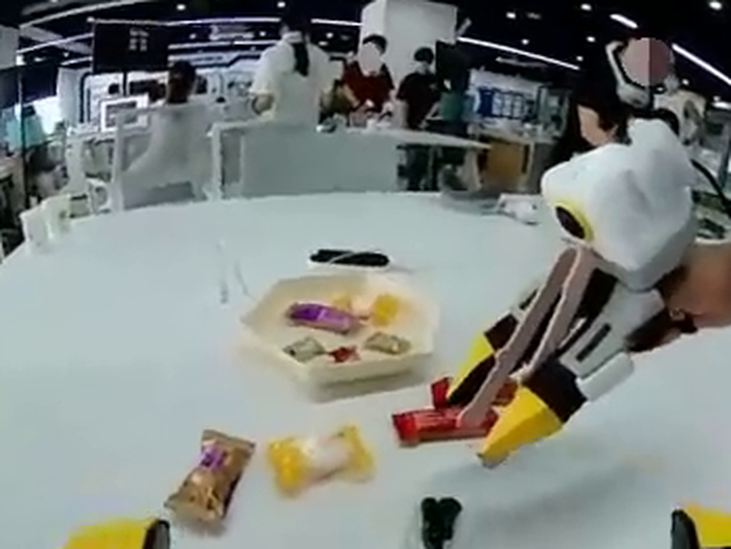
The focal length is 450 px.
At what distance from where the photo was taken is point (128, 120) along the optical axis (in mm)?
1870

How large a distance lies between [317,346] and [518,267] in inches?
16.65

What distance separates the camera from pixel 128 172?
1935mm

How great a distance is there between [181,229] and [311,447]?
2.232 ft

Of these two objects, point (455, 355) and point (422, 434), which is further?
point (455, 355)

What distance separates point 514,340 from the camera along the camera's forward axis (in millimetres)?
257

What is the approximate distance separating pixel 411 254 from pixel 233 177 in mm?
1408

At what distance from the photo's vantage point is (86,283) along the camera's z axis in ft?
1.938

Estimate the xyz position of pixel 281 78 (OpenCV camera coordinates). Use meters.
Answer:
(-0.470, -1.059, 2.208)

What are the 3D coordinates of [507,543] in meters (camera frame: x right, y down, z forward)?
(0.089, 0.173, 0.237)

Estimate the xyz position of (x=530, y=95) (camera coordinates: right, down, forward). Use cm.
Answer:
(213.7, -244.2, 529.1)

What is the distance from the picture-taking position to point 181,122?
209.6 centimetres

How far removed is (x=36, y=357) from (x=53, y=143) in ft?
13.702

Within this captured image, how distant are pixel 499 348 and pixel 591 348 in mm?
63

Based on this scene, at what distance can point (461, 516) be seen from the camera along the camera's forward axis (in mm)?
260

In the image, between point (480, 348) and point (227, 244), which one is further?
point (227, 244)

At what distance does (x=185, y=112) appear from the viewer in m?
2.085

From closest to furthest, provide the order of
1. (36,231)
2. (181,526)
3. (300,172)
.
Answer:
(181,526) → (36,231) → (300,172)

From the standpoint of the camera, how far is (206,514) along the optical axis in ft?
0.785

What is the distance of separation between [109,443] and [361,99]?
161.44 inches

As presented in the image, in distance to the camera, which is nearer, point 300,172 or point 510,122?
point 300,172

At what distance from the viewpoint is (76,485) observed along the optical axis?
257 millimetres

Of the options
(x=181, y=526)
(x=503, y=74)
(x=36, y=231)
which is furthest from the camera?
(x=503, y=74)
